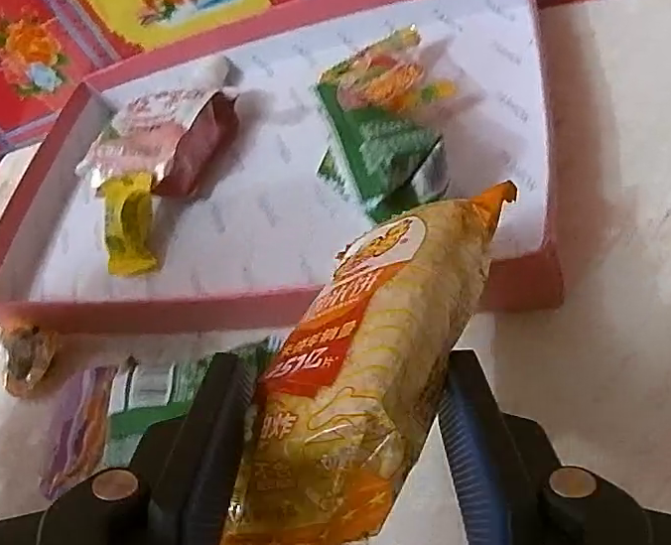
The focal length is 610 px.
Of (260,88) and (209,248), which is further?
(260,88)

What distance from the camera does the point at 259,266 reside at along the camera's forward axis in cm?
24.8

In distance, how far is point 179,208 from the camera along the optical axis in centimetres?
29.1

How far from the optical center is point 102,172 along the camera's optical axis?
284 mm

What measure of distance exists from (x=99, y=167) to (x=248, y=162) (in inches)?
3.03

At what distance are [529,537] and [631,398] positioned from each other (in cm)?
10.5

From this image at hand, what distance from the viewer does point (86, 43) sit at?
0.341m

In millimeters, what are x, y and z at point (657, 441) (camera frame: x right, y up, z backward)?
(89, -49, -149)

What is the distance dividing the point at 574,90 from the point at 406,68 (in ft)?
0.234

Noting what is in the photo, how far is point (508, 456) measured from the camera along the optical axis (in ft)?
0.286

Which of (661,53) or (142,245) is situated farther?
(142,245)

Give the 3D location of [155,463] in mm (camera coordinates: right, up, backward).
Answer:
(-27, -29, -87)

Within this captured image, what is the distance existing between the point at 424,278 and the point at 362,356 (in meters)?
0.022

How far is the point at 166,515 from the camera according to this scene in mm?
76

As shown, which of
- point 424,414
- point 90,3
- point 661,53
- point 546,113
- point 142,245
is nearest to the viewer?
point 424,414

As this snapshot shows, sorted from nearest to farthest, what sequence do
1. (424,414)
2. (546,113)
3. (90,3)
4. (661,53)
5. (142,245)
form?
(424,414)
(546,113)
(661,53)
(142,245)
(90,3)

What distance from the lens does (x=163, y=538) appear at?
7.4 centimetres

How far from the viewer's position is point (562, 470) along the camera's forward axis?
81mm

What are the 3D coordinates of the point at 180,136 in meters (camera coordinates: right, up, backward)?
(-0.072, 0.062, -0.270)

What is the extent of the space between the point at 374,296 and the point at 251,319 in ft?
0.353

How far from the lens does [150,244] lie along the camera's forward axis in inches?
11.26

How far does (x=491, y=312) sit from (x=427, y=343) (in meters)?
0.087

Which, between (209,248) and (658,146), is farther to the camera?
(209,248)
